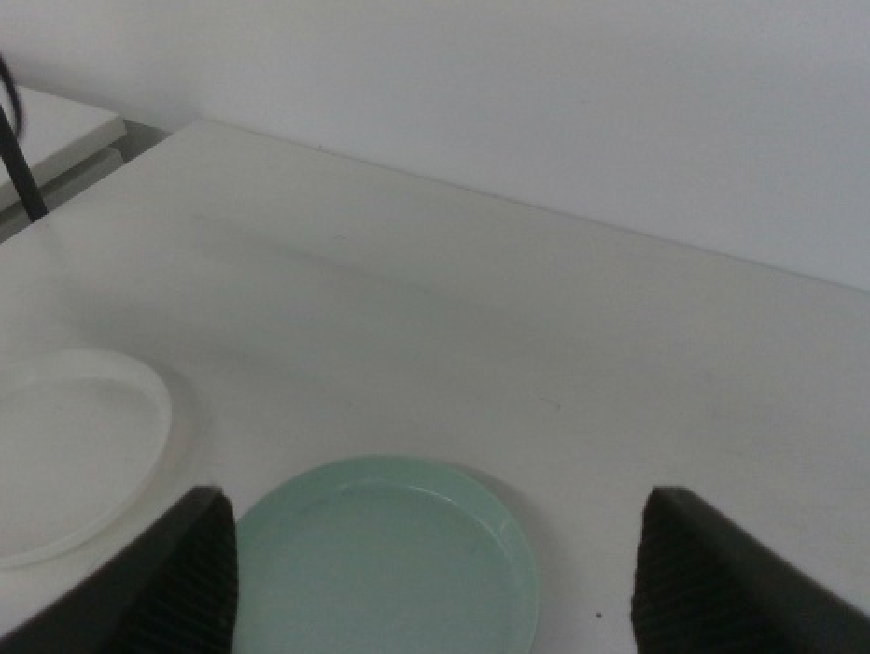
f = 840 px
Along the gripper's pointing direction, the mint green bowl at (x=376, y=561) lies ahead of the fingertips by 12 inches.
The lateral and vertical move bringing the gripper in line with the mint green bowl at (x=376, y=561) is 1 inch to the left and 9 inches down.
